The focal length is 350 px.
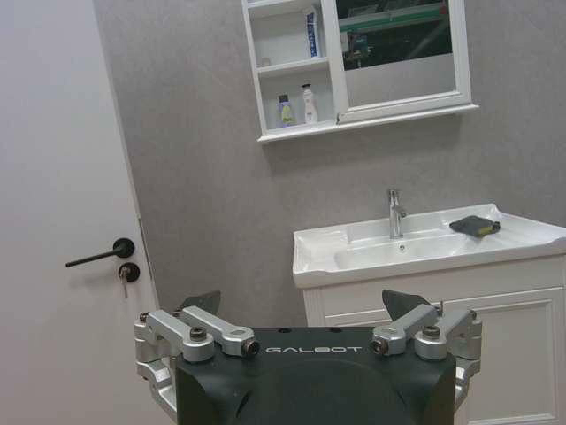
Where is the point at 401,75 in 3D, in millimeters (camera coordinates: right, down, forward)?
(243, -295, 723)

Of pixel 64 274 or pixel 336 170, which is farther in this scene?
pixel 336 170

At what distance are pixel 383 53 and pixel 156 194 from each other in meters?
0.499

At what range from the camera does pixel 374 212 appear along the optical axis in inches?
38.38

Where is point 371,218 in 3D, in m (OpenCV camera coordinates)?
(0.247, 0.003, 0.987)

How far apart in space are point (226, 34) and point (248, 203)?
466mm

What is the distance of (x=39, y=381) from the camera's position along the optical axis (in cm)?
64.1

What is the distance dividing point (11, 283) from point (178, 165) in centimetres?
39.7

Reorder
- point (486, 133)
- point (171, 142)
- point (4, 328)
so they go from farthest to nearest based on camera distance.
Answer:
point (486, 133)
point (4, 328)
point (171, 142)

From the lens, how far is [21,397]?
0.610m

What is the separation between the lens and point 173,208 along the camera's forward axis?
0.526 meters

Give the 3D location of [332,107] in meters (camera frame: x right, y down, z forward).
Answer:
(0.107, -0.246, 0.783)

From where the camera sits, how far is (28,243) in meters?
0.629

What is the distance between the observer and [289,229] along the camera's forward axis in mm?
967

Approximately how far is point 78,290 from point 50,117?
1.055 feet

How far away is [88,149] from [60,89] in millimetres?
106

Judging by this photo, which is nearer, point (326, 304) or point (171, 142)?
point (171, 142)

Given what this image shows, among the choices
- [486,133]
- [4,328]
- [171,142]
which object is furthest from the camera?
[486,133]

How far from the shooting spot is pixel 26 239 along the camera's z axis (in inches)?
24.66

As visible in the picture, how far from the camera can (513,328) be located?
25.77 inches

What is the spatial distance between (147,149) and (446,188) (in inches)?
28.38

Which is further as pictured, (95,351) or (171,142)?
(95,351)

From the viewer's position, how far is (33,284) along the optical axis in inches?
25.21
